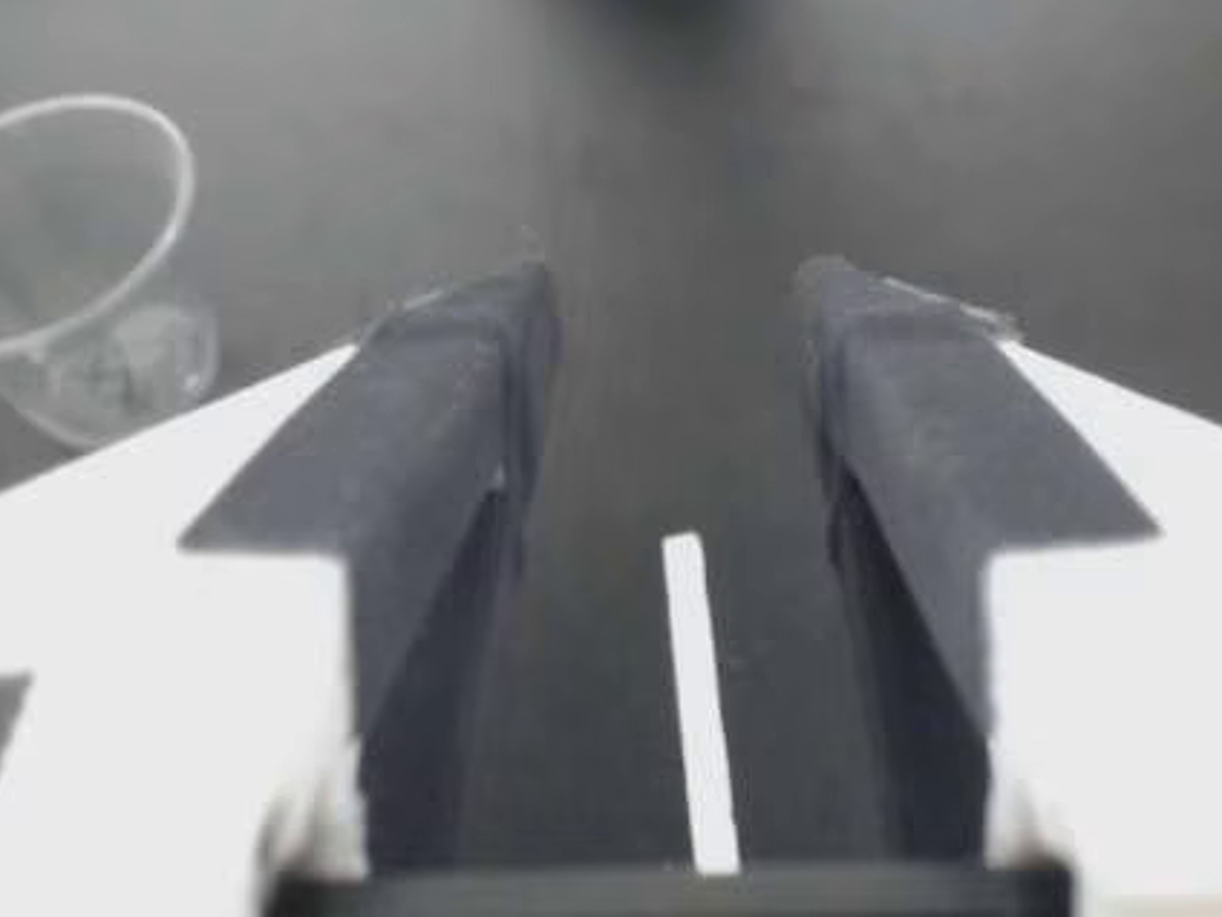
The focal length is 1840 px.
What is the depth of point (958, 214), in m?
0.521
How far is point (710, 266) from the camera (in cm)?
52.4
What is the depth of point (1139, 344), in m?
0.484
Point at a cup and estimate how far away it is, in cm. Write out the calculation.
Pixel: (12, 266)
Edge pixels: (9, 110), (53, 436)
Apparent size = √((53 − 9)² + (436 − 110)²) = 329 px
Actual size ≈ 9.3 cm
Distance = focal length × actual size ÷ apparent size = 1840 × 9.3 ÷ 329 = 52.0 cm
